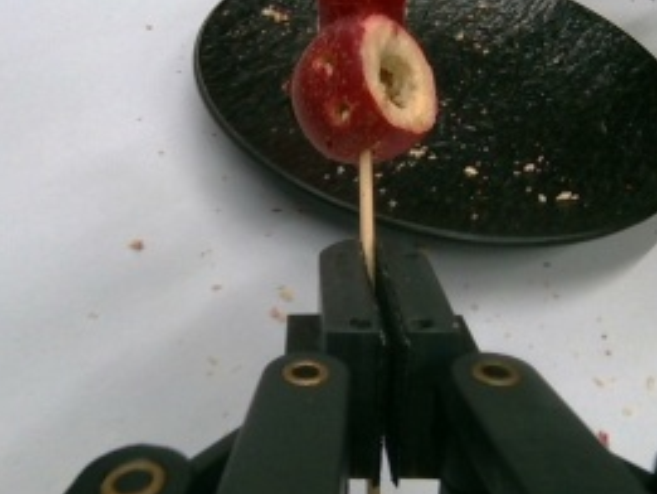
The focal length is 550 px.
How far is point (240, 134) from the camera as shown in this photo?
0.617ft

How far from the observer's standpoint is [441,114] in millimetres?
234

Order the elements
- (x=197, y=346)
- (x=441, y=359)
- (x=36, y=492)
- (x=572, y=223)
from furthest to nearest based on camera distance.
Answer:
(x=572, y=223), (x=197, y=346), (x=36, y=492), (x=441, y=359)

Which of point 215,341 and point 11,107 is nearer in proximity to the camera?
point 215,341

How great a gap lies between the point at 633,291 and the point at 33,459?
0.634 ft

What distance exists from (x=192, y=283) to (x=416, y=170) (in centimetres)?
9.1

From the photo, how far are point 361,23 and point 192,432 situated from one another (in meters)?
0.109

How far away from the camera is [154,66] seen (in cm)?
24.9

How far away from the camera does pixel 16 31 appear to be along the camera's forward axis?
0.257 m

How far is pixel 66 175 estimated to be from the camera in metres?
0.199

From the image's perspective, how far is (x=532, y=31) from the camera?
0.916ft

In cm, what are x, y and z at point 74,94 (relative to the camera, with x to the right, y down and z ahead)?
(-10.9, -6.5, 23.0)

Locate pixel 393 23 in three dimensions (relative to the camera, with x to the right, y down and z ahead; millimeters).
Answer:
(11, -37, 92)

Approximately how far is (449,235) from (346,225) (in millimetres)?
43

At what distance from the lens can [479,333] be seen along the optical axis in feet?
0.568

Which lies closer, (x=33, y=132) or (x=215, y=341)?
(x=215, y=341)

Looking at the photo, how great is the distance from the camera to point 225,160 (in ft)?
0.699

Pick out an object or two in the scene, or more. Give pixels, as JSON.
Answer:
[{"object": "skewer", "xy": [363, 205]}]
